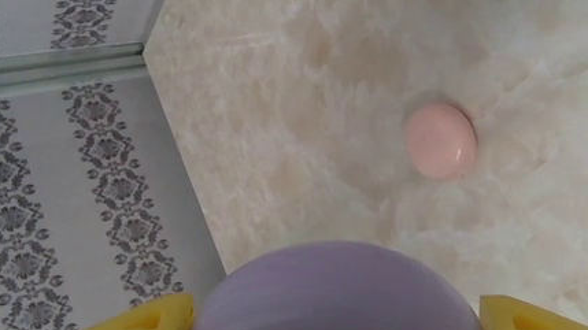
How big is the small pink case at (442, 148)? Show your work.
Real span ≈ 4.8 cm
Edges: (442, 102), (442, 180)
Span in the image = 180 - 102 = 78 px
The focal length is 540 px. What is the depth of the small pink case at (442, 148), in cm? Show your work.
Distance from the camera = focal length · real span / span in the image = 540 · 4.8 / 78 = 33.2 cm
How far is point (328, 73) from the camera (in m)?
0.42
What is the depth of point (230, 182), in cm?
60.9
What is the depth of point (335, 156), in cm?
44.2
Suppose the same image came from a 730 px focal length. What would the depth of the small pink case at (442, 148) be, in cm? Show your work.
Distance from the camera = focal length · real span / span in the image = 730 · 4.8 / 78 = 44.9 cm
